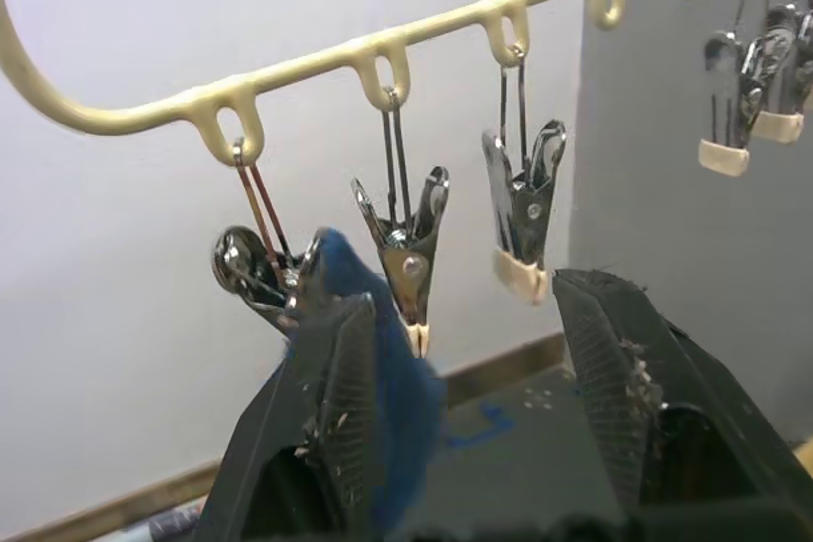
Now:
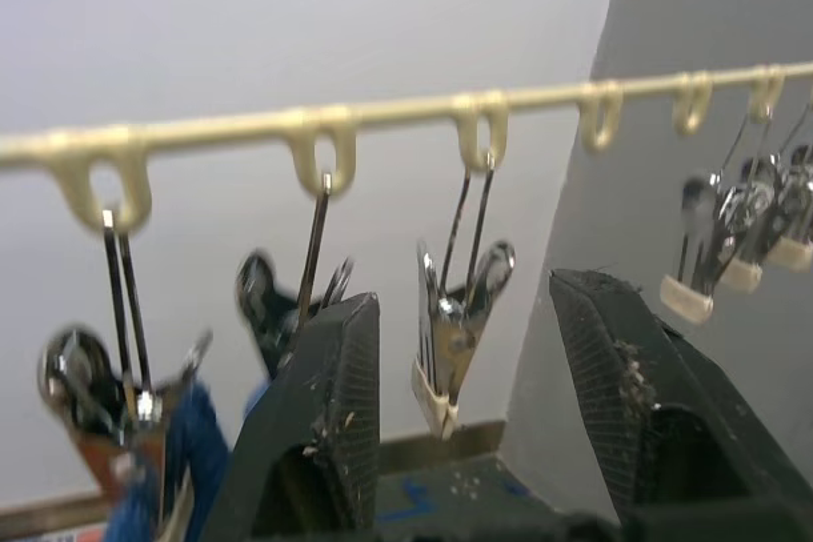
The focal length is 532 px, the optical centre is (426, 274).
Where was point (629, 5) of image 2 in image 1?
out of view
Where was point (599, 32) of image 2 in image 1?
out of view
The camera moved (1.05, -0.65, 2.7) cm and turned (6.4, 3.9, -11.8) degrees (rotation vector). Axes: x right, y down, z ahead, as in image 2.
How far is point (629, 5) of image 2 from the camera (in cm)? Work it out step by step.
Match in image 1: out of view, so can't triangulate
Estimated depth: about 77.5 cm
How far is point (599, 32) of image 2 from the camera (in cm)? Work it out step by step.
Match in image 1: out of view, so can't triangulate
Estimated depth: about 82.9 cm
